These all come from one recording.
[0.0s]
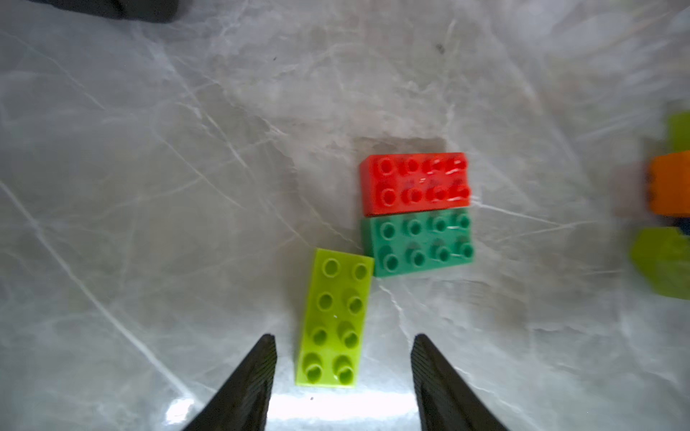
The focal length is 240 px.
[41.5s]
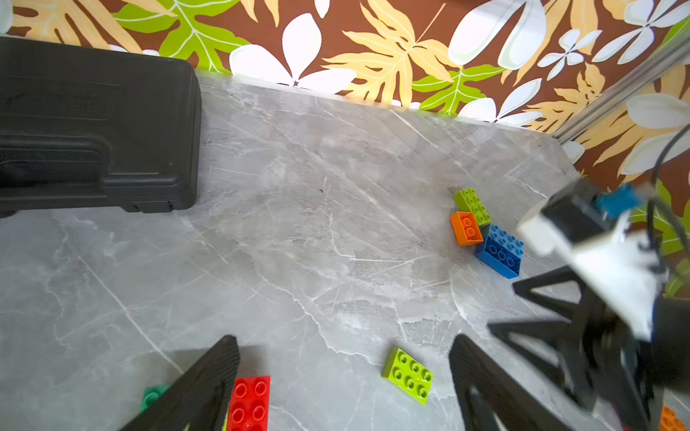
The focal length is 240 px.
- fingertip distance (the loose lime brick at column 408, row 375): 22 cm
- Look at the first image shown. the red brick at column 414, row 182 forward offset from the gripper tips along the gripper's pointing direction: 7 cm
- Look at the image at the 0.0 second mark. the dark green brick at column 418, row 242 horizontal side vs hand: Right
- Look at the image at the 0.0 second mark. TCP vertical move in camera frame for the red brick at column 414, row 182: Up
